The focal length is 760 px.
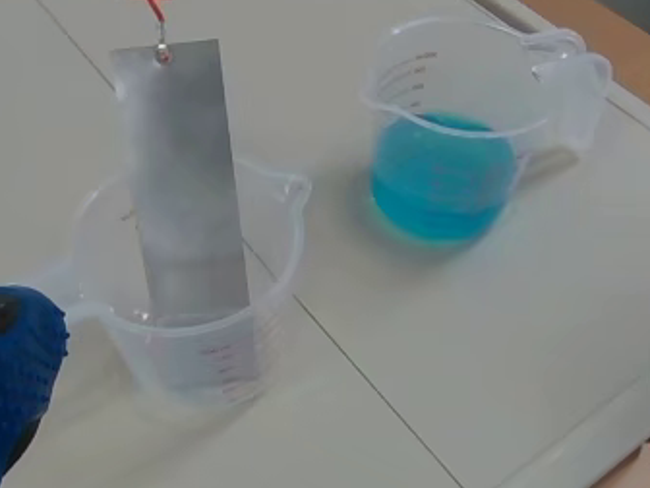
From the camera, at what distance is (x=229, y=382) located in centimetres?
33.5

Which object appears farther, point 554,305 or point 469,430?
point 554,305

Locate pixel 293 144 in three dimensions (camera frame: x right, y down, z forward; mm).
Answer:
(-19, -59, 458)

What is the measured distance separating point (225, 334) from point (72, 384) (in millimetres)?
105

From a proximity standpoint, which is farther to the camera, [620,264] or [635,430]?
[620,264]

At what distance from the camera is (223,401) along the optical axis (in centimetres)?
34.4

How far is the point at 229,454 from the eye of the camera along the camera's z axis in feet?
1.076

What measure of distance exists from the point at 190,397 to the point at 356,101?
22.9 cm

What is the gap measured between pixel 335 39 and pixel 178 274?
0.256 metres

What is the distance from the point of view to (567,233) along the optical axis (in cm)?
42.2

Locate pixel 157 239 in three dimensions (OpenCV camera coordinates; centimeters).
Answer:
(-7.2, -0.2, 32.6)

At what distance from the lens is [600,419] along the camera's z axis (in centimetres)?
34.8

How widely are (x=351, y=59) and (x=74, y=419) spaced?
0.976 feet

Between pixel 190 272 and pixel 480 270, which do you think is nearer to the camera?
pixel 190 272

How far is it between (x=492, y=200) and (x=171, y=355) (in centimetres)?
18.7

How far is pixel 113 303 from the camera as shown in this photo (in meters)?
0.319

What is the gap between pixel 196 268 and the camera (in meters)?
0.330

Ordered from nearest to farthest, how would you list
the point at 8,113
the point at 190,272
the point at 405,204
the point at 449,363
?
the point at 190,272 → the point at 449,363 → the point at 405,204 → the point at 8,113

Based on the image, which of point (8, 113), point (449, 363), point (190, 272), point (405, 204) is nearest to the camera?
point (190, 272)

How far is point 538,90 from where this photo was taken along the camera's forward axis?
40.2cm

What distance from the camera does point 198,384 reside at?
32.9cm

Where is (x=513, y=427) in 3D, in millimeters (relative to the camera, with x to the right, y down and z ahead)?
(85, 83, 343)

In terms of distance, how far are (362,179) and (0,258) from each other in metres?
0.203
